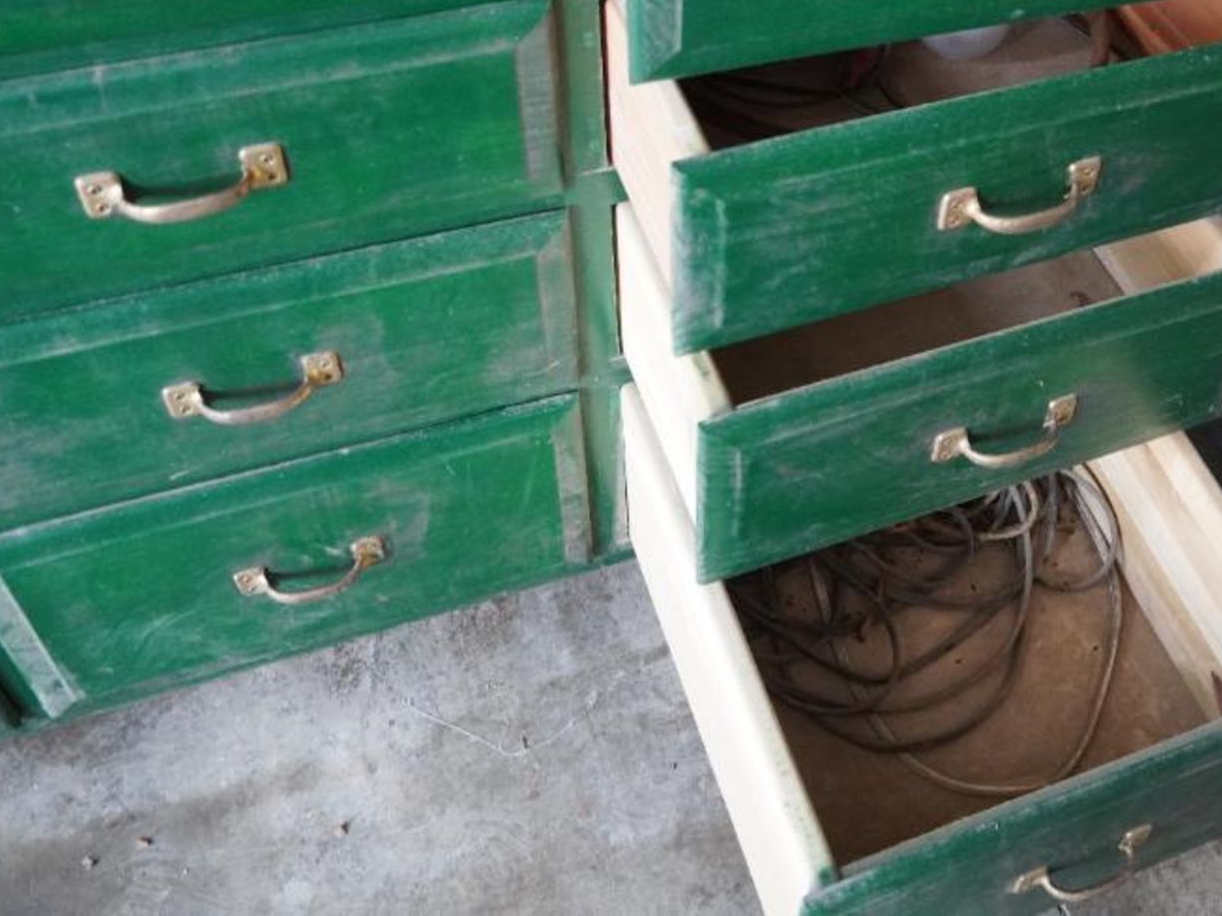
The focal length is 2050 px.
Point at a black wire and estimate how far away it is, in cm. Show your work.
Pixel: (912, 584)
Edges: (766, 684), (1116, 523)
Size in pixels = sqrt((1116 - 766)^2 + (684 - 523)^2) = 385 px
Real size: about 26.8 cm
Depth = focal length * real size / size in pixels = 2050 * 26.8 / 385 = 142.7 cm
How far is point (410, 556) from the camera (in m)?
1.381
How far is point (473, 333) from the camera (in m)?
1.256
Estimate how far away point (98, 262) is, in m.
1.104
